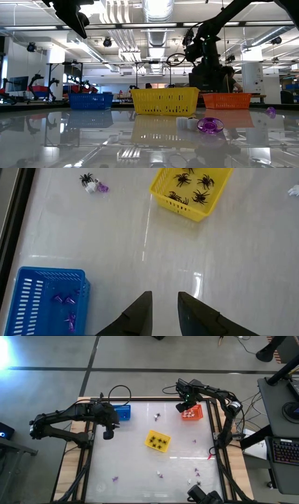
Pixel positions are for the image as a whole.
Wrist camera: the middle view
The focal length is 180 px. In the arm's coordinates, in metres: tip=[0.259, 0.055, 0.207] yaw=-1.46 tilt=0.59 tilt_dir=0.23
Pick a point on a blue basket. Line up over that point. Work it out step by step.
Blue basket: at (28, 305)
Spot straight below the gripper: (165, 307)
Gap right in the image ~ -0.231 m
Gap up in the image ~ 0.002 m
Image right, in the arm's axes = (cos(yaw), sin(yaw)) = (cos(-1.46), sin(-1.46)) = (0.111, -0.994)
Image up, in the arm's axes = (-sin(yaw), cos(yaw)) = (0.994, 0.111)
Move = gap right * image right + gap up * image up = -0.231 * (0.111, -0.994) + 0.002 * (0.994, 0.111) = (-0.024, 0.230) m
New position = tip + move = (0.259, 0.055) + (-0.024, 0.230) = (0.235, 0.285) m
Distance to move = sqrt((-0.024)**2 + 0.230**2) = 0.231 m
Lined up already (within 0.02 m)? 0.231 >= 0.02, so no
